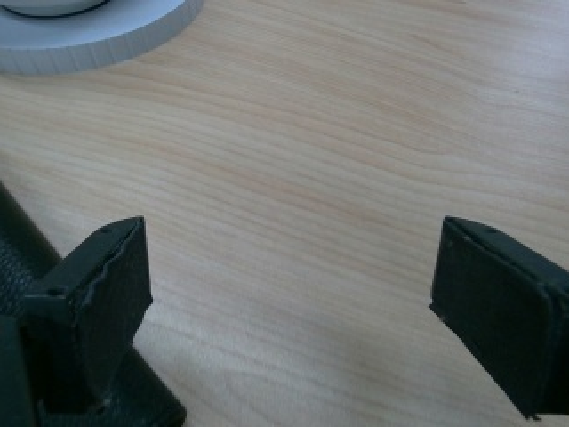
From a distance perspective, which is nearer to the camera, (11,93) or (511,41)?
(11,93)

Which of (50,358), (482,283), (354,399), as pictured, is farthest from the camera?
(354,399)

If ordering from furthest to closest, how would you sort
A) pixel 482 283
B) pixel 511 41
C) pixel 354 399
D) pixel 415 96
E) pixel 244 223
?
pixel 511 41 > pixel 415 96 > pixel 244 223 > pixel 354 399 > pixel 482 283

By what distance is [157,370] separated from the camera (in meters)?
0.119

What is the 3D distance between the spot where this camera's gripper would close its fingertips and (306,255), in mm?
36

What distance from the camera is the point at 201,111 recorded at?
7.42 inches

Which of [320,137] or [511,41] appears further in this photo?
[511,41]

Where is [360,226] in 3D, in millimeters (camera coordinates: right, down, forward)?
(30, 5, 156)

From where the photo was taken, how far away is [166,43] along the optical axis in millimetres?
219

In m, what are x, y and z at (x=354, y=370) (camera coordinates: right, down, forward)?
(0.022, 0.050, 0.125)

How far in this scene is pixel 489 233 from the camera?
0.281 ft

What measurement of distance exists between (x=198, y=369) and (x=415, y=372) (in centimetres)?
6.9

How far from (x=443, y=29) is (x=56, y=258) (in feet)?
0.825

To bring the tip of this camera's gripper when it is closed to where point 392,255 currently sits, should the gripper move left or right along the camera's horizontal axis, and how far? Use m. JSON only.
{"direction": "right", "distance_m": 0.040}

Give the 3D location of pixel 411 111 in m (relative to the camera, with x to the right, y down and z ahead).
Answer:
(0.064, -0.052, 0.200)

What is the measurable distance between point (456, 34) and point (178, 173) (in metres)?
0.195

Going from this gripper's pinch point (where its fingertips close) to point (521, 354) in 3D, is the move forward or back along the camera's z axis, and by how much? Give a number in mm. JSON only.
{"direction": "back", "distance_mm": 41}

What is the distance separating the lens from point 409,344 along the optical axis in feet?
0.432

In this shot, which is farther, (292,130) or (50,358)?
(292,130)

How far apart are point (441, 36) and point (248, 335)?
0.217 metres

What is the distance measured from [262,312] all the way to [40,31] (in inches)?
7.50

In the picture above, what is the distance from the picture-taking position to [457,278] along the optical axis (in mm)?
90

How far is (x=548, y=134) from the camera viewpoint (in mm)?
197

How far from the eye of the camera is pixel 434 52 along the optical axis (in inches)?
9.14

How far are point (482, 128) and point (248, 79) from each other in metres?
0.121

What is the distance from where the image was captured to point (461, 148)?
187 mm

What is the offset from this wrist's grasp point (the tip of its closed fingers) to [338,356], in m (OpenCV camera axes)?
(0.016, 0.038, 0.014)
